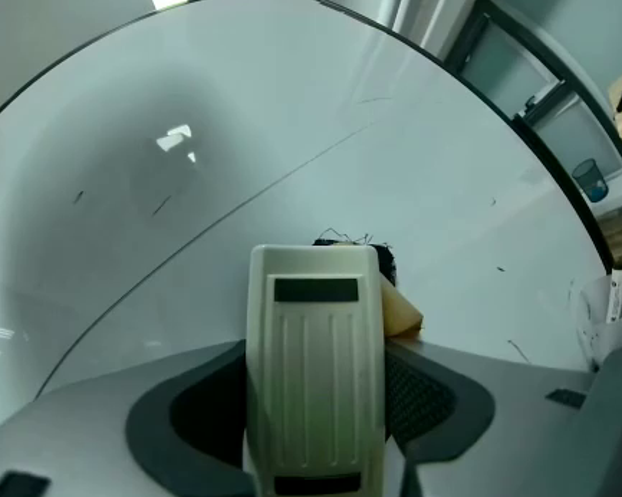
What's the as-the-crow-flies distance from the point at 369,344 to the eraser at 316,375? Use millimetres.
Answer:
27mm
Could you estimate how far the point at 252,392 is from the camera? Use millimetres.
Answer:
82mm
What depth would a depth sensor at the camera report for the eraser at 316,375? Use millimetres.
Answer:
85mm
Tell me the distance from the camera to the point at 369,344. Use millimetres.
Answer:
90mm
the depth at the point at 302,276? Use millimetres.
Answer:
97mm
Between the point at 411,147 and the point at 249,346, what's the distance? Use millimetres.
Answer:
193mm
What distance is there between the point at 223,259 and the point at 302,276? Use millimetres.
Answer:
51mm
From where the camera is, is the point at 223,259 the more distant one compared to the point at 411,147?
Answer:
No
